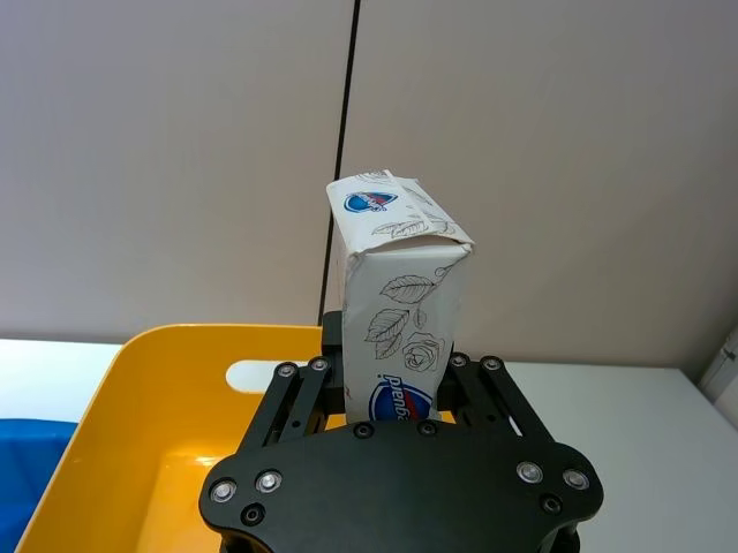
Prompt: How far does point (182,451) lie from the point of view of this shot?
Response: 32.4 centimetres

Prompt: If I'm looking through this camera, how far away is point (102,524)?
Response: 24.2 centimetres

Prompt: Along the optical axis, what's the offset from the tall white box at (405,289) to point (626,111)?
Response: 25.2 centimetres

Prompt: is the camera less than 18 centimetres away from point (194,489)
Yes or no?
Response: No

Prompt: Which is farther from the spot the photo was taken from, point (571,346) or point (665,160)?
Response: Point (571,346)

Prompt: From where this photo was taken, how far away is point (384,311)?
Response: 12.4 centimetres

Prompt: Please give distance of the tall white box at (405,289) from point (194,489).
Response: 26.7 centimetres

